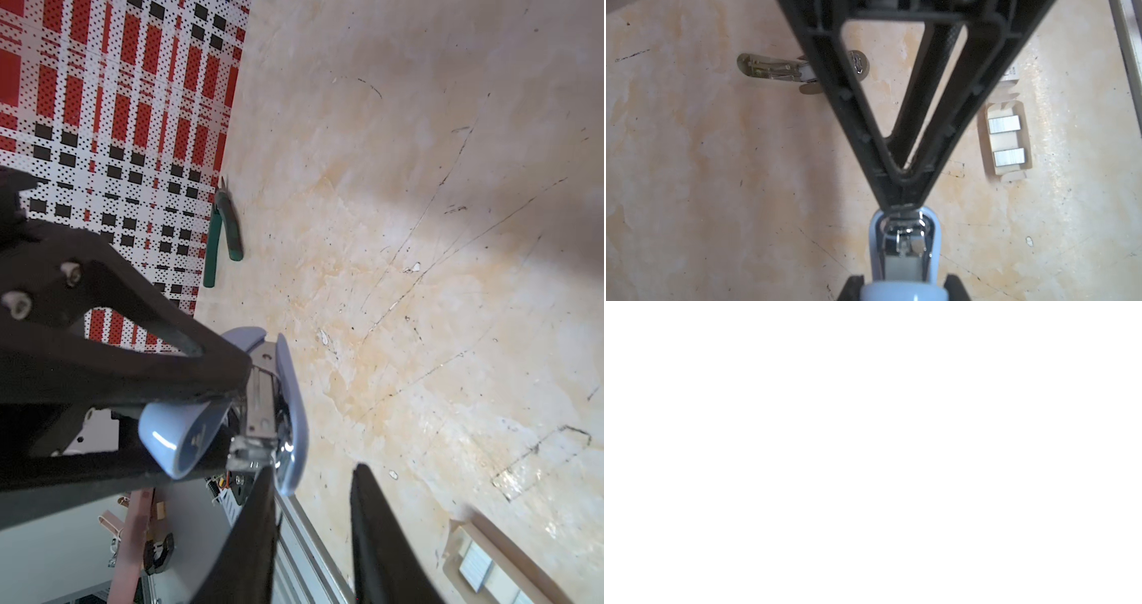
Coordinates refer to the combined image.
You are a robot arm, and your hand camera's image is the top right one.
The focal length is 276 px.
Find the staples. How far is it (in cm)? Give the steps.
Position in the image: (1004, 124)
Endpoints: (989, 126), (1019, 122)
Size in the image = √((1019 - 989)² + (126 - 122)²) = 30 px
Actual size ≈ 2.6 cm
Distance = focal length × actual size / size in the image = 276 × 2.6 / 30 = 23.9 cm
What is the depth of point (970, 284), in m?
0.24
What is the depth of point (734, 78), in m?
0.28
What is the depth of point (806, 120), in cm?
26.8
